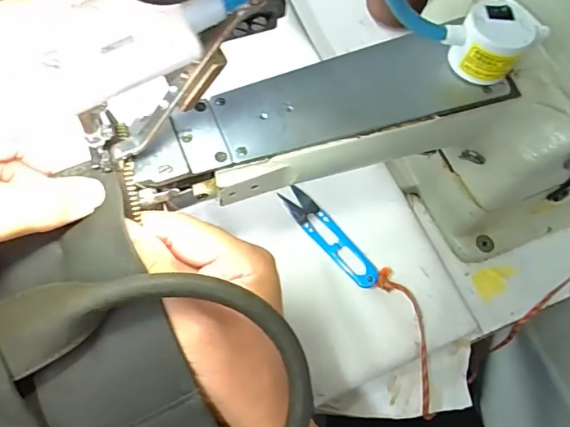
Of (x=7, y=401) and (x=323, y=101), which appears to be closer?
(x=7, y=401)

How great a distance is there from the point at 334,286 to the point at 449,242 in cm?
11.4

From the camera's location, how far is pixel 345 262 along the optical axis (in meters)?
0.36

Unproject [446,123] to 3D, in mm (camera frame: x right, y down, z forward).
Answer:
(92, -51, 266)

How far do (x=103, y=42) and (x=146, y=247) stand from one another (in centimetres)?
11.3

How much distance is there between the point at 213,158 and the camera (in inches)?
9.21

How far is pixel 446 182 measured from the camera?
37.3 cm

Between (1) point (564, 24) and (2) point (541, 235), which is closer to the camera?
(1) point (564, 24)

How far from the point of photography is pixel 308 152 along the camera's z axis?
0.25 metres

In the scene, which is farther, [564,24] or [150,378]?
[564,24]

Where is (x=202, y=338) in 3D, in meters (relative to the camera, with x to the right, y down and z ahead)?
(-0.035, 0.054, 0.202)

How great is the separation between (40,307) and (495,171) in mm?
281

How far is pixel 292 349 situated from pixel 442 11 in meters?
0.26

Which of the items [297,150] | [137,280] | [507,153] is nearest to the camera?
[137,280]

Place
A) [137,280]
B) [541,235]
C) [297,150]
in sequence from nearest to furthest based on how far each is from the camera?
[137,280], [297,150], [541,235]

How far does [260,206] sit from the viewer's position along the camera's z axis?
0.37 m

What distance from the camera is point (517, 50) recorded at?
24.8 cm

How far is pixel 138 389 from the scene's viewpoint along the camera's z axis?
202mm

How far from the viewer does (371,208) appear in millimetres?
380

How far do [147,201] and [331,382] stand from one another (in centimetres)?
18.5

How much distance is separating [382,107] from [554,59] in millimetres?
109

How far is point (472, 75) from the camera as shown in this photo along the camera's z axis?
0.26 meters

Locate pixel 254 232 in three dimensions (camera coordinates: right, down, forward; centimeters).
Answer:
(-2.4, 1.5, 36.7)
